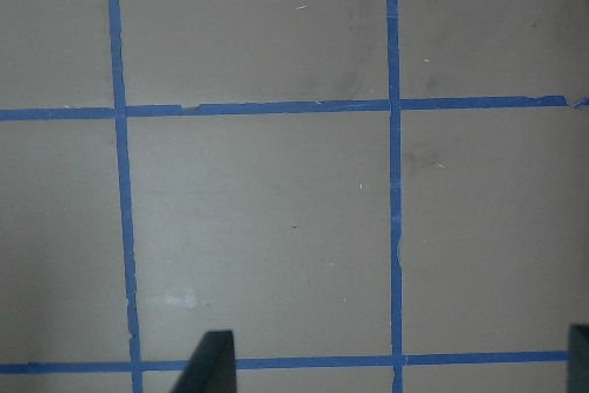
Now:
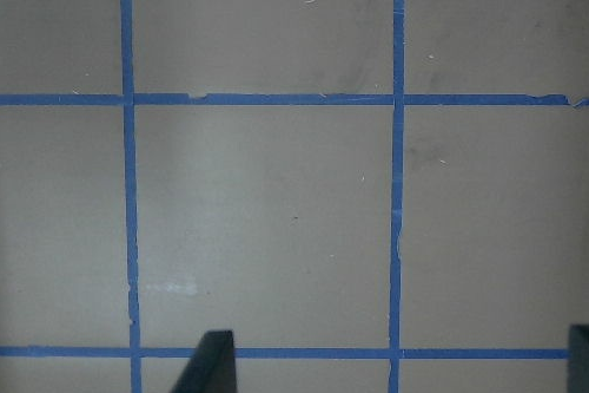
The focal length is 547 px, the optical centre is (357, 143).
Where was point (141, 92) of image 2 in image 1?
[133, 104]
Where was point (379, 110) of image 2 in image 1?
[376, 116]
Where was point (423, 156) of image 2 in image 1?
[421, 161]
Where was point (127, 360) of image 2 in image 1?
[128, 374]
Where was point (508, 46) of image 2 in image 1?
[504, 48]
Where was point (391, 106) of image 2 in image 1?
[387, 112]
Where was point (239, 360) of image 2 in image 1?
[240, 371]
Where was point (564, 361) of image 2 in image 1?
[565, 362]
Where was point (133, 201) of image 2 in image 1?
[129, 214]
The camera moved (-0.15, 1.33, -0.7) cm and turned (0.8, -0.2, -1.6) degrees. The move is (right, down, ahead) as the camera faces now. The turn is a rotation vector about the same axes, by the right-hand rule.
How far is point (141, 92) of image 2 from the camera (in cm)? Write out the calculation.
Same point in image 1: (133, 104)
Lens distortion: small
With the camera's turn undone = (133, 104) rotated by (-0.8, 0.2, 1.6) degrees = (137, 106)
Shift in y = 106 - 92 = 14 px
Pixels from centre = 106 - 143 = -37 px
Depth = (focal length * move down - pixels from centre * move ahead) / shift = (547 * 1.33 - (-37) * (-0.7)) / 14 = (727.51 - 25.9) / 14 = 701.61 / 14 = 50.1 cm
